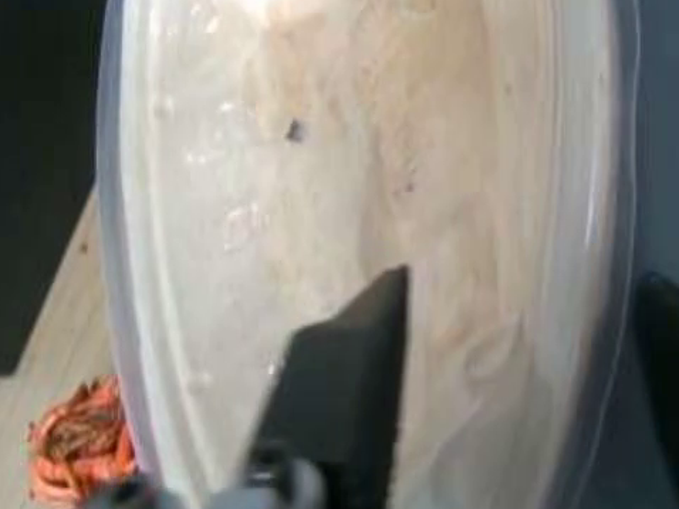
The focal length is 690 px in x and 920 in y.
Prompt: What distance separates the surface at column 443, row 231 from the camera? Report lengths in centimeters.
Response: 16.2 centimetres

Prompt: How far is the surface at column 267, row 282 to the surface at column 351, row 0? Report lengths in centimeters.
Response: 6.1 centimetres

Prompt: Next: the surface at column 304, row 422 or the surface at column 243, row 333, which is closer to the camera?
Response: The surface at column 304, row 422

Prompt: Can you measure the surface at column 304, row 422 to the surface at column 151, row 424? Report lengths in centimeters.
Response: 9.1 centimetres

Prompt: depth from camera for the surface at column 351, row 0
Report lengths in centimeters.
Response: 19.0 centimetres

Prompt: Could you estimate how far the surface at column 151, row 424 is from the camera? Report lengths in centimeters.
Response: 17.8 centimetres

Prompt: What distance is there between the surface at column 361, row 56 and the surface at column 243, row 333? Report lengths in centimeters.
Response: 6.3 centimetres

